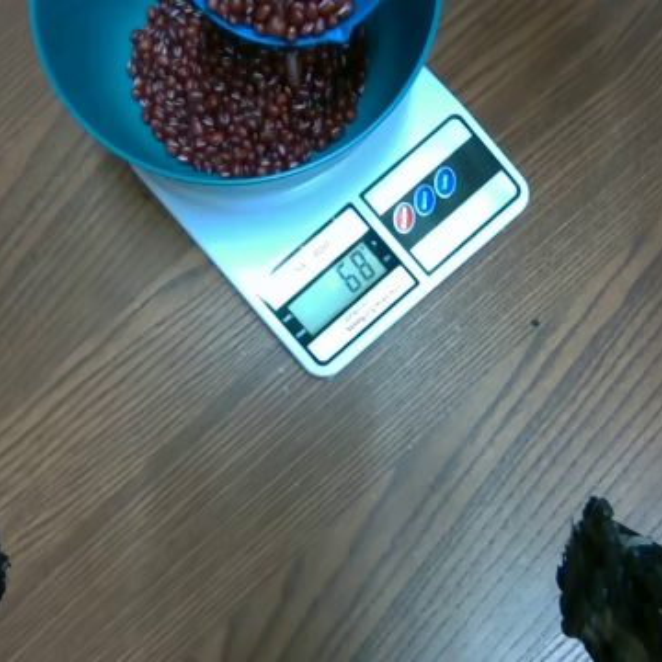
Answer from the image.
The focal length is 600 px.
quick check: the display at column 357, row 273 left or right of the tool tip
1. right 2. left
1. right
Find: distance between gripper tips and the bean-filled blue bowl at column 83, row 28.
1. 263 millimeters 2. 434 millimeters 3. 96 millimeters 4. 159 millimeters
1. 263 millimeters
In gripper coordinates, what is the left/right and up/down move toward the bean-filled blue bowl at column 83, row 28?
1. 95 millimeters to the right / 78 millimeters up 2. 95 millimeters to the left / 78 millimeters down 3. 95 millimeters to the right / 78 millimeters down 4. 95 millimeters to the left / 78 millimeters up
4. 95 millimeters to the left / 78 millimeters up
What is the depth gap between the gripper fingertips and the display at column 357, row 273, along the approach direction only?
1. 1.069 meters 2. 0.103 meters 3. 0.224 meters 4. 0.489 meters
3. 0.224 meters
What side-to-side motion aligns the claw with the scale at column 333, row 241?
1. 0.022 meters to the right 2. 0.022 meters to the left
1. 0.022 meters to the right
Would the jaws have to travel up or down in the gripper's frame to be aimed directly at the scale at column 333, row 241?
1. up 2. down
2. down
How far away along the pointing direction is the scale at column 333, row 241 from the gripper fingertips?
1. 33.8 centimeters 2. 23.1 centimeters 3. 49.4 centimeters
2. 23.1 centimeters
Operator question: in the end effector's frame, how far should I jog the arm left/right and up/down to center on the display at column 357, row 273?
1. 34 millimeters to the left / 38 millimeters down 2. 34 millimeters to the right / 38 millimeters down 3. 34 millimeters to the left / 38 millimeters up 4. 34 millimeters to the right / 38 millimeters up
2. 34 millimeters to the right / 38 millimeters down
